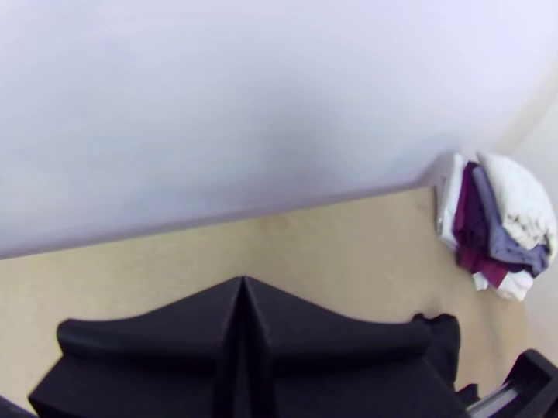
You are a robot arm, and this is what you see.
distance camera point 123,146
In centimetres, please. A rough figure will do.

24 centimetres

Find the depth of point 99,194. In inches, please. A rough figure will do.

11 inches

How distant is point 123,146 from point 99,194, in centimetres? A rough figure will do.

8 centimetres

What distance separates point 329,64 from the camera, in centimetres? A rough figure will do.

26 centimetres

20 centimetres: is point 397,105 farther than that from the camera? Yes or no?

yes

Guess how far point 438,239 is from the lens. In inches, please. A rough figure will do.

17 inches

